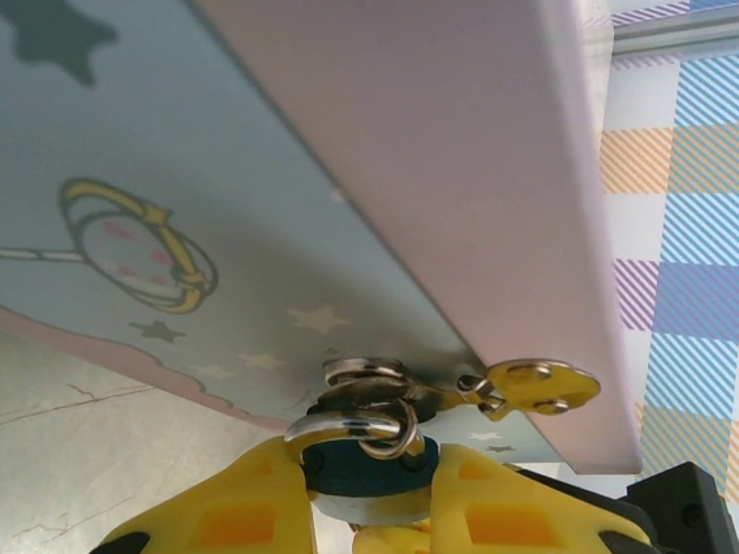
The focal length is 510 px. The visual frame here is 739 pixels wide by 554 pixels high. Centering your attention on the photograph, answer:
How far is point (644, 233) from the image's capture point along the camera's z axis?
25.52 inches

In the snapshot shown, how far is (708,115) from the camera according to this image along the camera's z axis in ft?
2.080

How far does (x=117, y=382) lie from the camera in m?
0.120

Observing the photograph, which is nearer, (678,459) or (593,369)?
(593,369)

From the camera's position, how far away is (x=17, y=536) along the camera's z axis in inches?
4.09

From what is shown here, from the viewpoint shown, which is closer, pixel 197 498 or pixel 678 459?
pixel 197 498

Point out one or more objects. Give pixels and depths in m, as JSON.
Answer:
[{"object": "teal-blue padlock", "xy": [356, 471], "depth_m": 0.085}]

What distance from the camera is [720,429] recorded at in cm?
57.0

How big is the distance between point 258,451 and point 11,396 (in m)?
0.055

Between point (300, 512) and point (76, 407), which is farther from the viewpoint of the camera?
point (76, 407)

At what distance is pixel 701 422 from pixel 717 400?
3.1 cm

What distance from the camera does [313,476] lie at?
0.082m

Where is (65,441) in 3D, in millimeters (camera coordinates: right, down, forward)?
(-67, 36, 111)

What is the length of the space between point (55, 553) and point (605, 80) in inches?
27.47

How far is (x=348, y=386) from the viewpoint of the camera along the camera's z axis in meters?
0.081

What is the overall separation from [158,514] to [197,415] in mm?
78

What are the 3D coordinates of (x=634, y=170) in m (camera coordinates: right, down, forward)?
(0.346, -0.140, 0.668)

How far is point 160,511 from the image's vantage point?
0.220 ft
